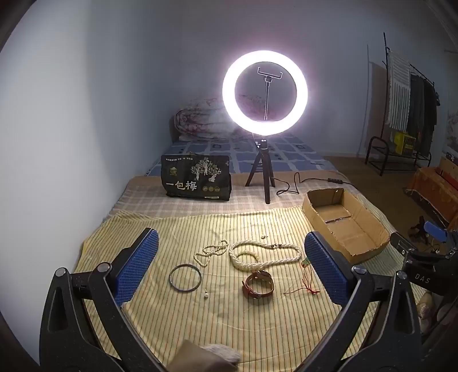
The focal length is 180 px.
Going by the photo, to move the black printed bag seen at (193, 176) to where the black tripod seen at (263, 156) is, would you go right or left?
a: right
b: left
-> a
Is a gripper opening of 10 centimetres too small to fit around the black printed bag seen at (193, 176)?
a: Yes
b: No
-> a
